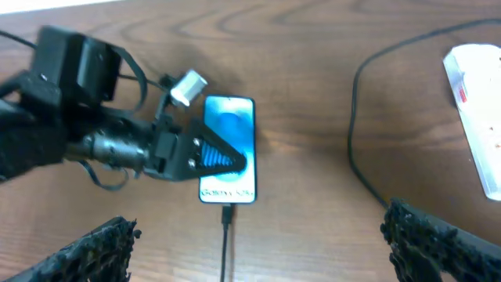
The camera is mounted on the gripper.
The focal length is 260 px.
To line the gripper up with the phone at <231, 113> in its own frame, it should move 2.8 cm left and 5.4 cm down.
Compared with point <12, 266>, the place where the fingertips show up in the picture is higher.
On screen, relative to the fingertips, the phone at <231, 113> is higher.
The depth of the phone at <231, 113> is 38.9 cm.
